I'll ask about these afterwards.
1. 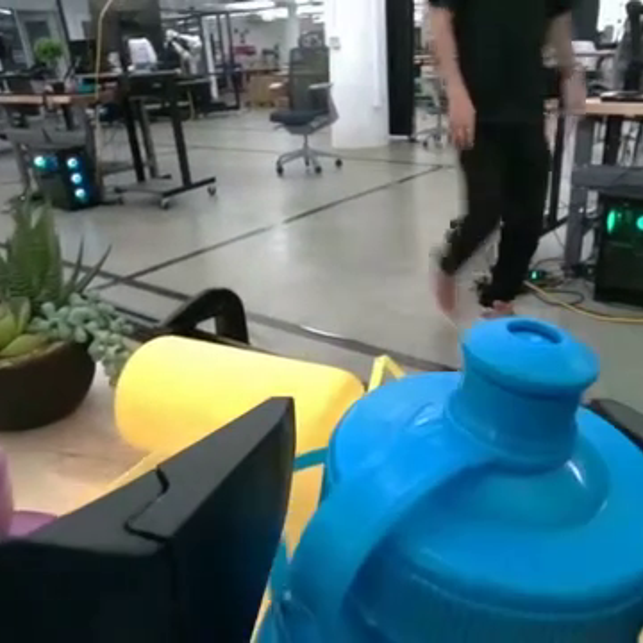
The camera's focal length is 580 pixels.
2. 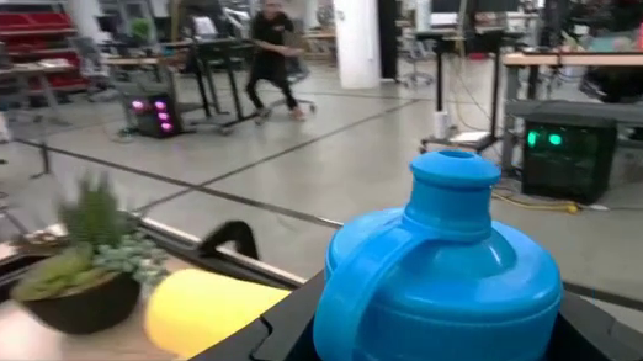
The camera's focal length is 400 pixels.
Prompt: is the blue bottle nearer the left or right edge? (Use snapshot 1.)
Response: right

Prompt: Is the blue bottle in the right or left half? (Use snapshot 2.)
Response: right

